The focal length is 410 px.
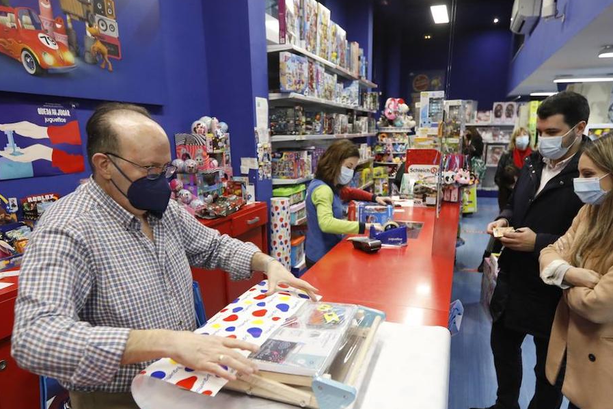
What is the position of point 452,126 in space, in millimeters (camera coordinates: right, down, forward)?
(1885, -974, 5273)

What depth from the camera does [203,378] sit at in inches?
42.0

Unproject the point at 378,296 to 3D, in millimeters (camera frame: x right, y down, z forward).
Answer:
(362, 460, 1978)

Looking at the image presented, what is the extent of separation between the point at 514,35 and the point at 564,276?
11448 mm

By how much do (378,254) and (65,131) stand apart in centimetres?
222

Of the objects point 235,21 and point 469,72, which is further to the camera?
point 469,72

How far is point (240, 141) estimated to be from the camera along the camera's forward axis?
13.9 feet

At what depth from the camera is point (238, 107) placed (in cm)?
419

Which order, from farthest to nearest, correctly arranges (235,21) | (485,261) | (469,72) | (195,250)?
(469,72) > (235,21) > (485,261) > (195,250)

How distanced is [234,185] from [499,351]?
285 cm

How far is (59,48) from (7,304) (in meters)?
1.68

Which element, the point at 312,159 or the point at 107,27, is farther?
the point at 312,159

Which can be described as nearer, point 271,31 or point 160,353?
point 160,353

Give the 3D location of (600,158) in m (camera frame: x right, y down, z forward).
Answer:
(1.07, -0.16, 1.45)

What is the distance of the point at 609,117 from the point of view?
443 inches

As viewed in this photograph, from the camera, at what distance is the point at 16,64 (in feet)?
8.20

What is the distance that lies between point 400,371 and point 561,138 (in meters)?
1.45

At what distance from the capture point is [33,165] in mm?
2643

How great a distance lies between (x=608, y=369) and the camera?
1.35 metres

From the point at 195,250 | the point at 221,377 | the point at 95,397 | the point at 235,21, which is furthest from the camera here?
the point at 235,21

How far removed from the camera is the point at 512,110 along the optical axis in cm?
1085

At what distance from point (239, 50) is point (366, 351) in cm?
353

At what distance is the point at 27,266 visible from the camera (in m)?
1.13
